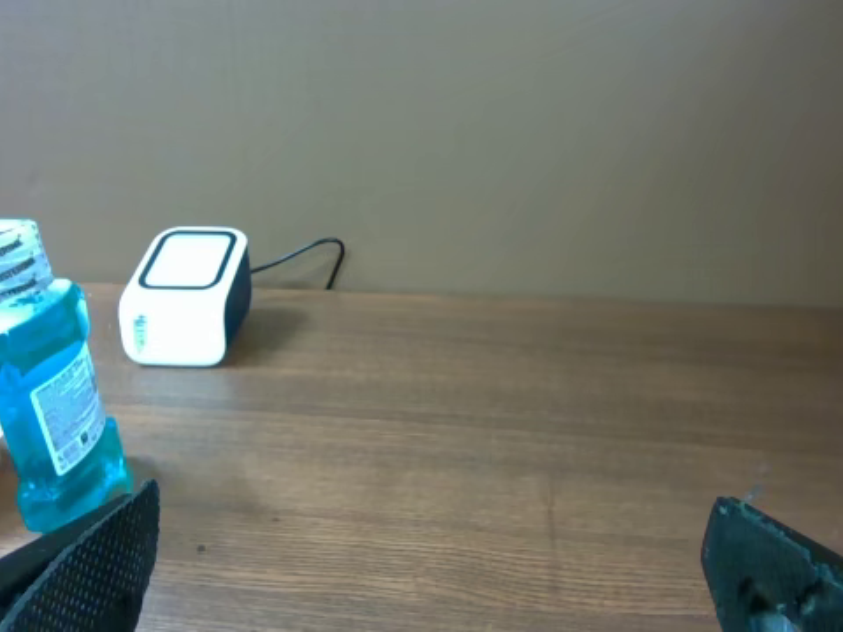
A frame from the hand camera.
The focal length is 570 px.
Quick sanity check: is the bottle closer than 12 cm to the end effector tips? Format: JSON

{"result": false}

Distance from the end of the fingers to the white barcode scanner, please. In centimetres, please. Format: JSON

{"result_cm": 43}

